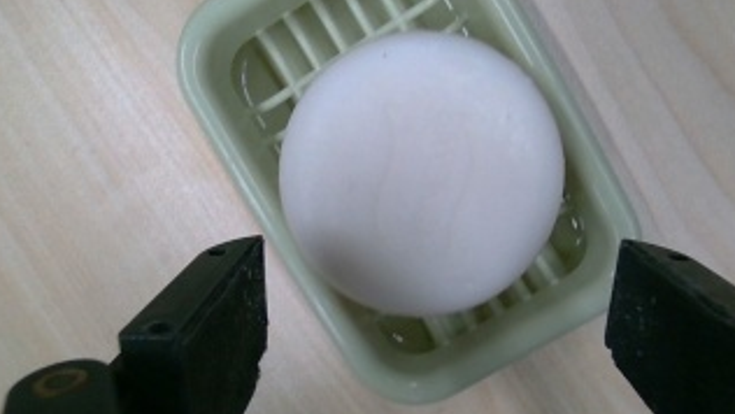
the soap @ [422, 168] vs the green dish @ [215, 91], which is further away The green dish
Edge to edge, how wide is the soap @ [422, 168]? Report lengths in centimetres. 6.3 cm
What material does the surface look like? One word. Wood
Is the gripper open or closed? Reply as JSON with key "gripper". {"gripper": "open"}
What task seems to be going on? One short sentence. The gripper seems to be picking up or placing a round white soap on a green soap dish.
